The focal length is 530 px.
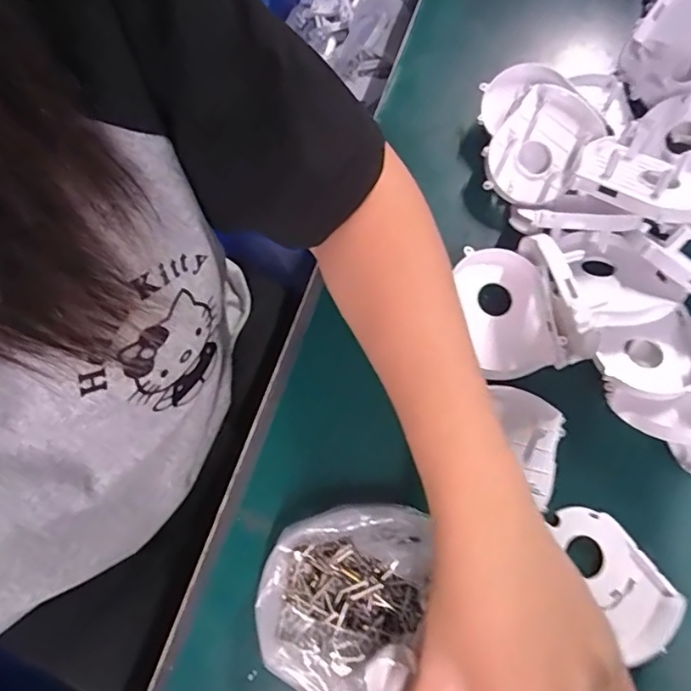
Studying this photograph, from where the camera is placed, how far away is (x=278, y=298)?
22.82 inches

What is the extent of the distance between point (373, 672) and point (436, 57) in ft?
1.377

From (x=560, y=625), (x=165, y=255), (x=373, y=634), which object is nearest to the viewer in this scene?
(x=560, y=625)

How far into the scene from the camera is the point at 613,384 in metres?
0.319

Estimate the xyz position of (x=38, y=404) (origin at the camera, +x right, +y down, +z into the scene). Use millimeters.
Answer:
(-131, 24, 236)

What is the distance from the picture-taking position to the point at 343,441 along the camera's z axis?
13.45 inches

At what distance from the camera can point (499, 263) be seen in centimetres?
35.0

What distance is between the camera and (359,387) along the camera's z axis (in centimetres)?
33.5

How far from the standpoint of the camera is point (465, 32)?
414 mm

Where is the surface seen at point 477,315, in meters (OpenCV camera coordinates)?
(0.087, -0.020, 0.345)

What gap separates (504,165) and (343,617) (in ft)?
0.987

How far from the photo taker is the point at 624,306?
31.8cm

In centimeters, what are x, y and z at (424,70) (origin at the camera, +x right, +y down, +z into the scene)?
(6.3, -22.1, 40.9)

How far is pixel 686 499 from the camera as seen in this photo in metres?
0.344

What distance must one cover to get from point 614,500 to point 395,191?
0.254 m

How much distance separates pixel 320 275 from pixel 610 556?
0.244 meters

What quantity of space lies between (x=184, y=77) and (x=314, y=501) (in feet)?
0.815

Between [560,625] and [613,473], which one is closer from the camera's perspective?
[560,625]

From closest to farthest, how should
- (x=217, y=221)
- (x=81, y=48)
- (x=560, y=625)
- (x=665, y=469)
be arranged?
1. (x=81, y=48)
2. (x=560, y=625)
3. (x=217, y=221)
4. (x=665, y=469)

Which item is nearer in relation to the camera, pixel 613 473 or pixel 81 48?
pixel 81 48

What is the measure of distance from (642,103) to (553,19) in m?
0.120

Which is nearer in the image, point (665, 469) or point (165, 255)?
point (165, 255)

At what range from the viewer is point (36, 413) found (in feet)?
0.776
